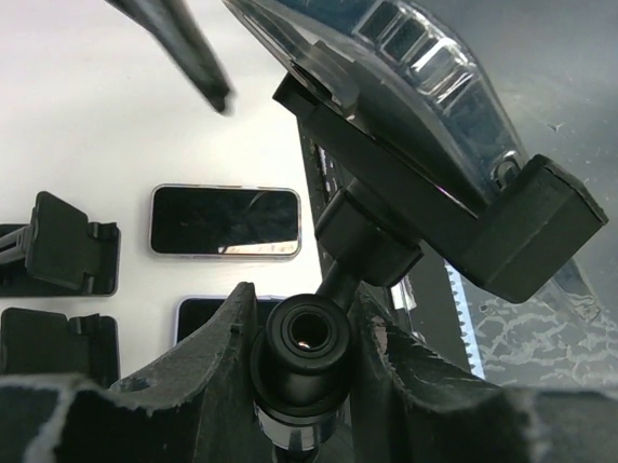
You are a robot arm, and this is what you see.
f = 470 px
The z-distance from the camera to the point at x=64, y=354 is 37.1 cm.
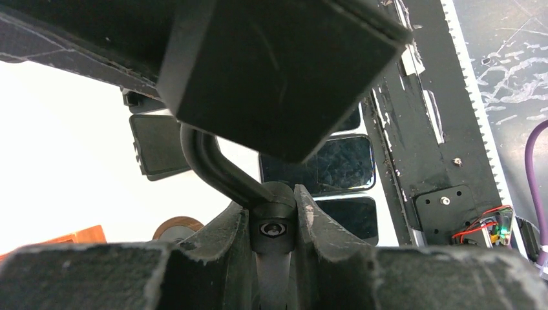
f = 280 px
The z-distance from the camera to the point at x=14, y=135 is 42.9 cm.
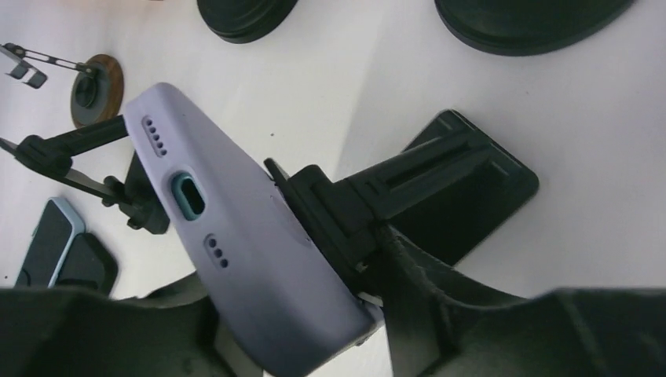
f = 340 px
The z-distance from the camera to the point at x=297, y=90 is 25.9 cm.
